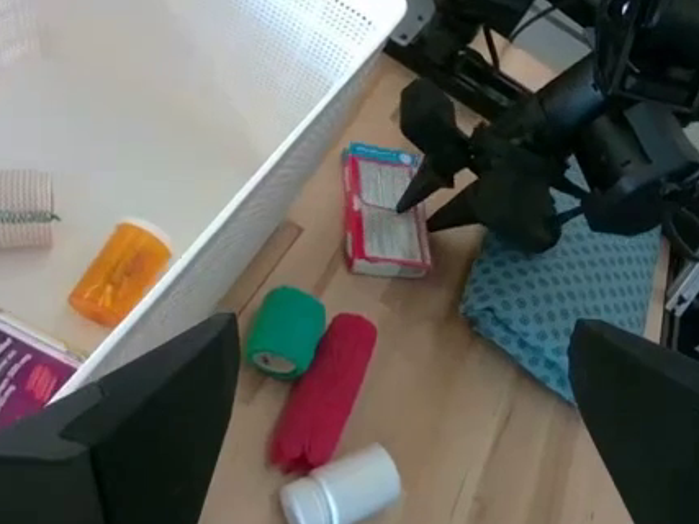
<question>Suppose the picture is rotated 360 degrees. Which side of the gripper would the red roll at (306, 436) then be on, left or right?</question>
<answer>Left</answer>
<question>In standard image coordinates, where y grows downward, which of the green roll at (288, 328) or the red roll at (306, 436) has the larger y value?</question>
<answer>The red roll</answer>
